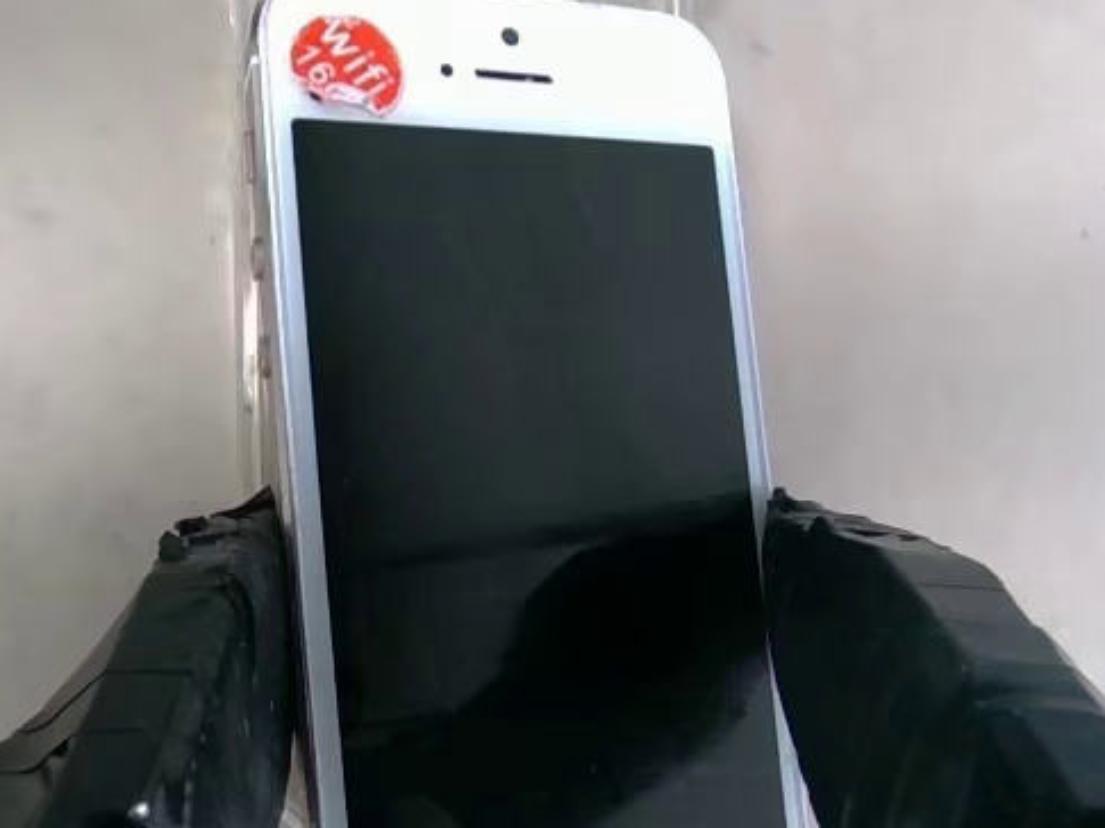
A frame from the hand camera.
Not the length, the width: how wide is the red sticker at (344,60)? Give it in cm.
1.1
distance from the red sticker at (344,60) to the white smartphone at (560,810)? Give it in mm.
80
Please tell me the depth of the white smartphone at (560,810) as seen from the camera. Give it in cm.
9.0
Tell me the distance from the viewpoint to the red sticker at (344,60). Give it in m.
0.092
